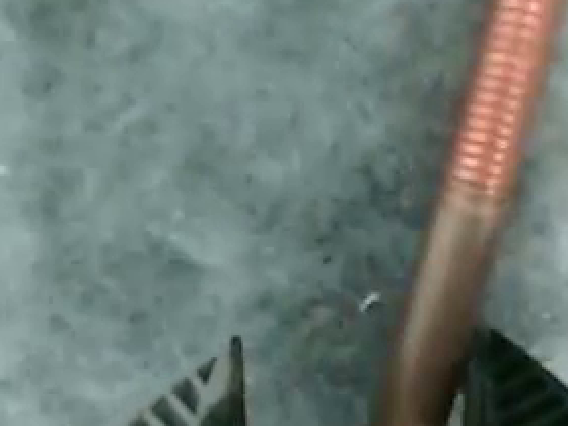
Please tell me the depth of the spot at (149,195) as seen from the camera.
13.0 cm
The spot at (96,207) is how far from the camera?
13.1 cm
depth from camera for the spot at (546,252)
12.5 cm
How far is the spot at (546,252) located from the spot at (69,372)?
7.3 cm
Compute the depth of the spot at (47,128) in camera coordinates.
12.8 cm
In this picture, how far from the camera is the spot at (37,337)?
13.9 cm
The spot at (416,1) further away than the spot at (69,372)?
no
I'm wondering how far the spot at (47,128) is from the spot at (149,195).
1.6 cm
